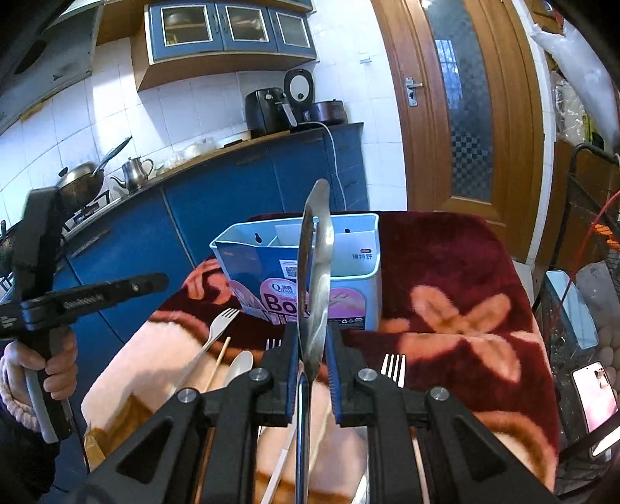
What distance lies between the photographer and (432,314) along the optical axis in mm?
264

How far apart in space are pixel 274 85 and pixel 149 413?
5.998 ft

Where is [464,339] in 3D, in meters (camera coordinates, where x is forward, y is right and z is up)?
(0.206, 0.163, -0.074)

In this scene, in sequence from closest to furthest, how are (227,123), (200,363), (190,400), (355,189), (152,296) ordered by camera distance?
(190,400) < (200,363) < (152,296) < (227,123) < (355,189)

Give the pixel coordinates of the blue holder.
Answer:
(360, 271)

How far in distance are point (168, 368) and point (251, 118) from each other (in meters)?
1.263

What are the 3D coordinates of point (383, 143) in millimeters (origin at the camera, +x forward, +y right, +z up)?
(1304, 460, 793)

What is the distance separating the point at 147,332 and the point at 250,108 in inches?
47.69

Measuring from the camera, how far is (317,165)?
1123 millimetres

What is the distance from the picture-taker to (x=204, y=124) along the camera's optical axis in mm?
1066

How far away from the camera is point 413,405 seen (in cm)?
6.5

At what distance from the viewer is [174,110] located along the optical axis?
2.963ft

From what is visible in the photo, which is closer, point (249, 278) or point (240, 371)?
point (240, 371)

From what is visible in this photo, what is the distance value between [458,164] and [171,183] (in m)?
1.392

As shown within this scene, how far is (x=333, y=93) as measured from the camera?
126.5 centimetres

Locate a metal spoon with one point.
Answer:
(316, 271)

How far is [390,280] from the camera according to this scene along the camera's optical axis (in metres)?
0.314

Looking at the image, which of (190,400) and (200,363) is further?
(200,363)

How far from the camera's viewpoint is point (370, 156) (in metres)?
1.412
